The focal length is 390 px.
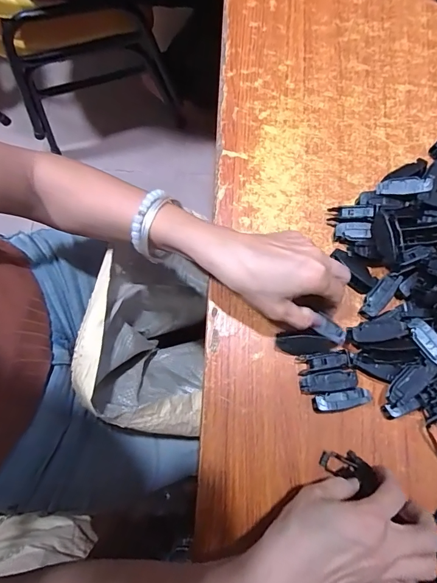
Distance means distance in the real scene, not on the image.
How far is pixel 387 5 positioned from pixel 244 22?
164 millimetres

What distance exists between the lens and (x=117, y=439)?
1.484 ft

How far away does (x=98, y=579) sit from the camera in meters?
0.285

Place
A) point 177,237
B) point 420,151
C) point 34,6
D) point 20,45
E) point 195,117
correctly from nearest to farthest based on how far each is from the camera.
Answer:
point 177,237, point 420,151, point 34,6, point 20,45, point 195,117

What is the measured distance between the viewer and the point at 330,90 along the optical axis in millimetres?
413

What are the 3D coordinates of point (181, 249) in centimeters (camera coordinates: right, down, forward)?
(-3.0, -3.5, 31.8)

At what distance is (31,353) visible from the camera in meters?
0.369

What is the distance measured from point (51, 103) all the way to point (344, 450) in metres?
1.126

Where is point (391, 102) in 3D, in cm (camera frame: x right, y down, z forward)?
(18.4, -20.1, 41.1)

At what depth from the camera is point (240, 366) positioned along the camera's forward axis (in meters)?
0.361

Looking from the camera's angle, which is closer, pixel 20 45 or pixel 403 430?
pixel 403 430

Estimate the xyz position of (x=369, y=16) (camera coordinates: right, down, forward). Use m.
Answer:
(0.168, -0.306, 0.430)

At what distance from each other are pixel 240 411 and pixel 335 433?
8.9 cm

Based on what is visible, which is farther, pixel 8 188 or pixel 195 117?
pixel 195 117

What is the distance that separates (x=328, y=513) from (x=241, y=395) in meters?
0.120

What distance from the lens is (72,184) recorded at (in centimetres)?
33.1

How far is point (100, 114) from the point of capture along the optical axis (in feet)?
3.532

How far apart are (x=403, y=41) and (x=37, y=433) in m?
0.574

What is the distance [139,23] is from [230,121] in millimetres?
481

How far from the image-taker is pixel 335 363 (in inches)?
13.69

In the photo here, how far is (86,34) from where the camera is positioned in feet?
2.381

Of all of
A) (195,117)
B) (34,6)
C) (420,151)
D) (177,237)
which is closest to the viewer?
(177,237)
